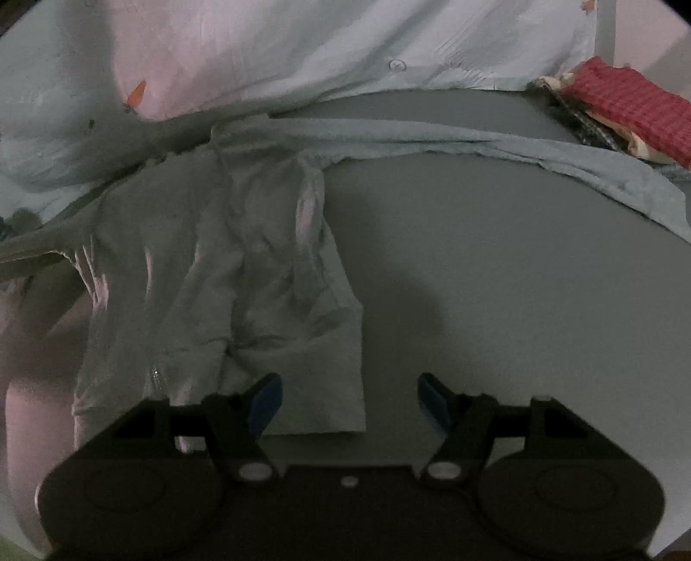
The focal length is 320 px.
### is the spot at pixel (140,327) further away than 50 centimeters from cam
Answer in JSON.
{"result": false}

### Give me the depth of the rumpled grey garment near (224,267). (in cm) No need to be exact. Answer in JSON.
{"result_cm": 32}

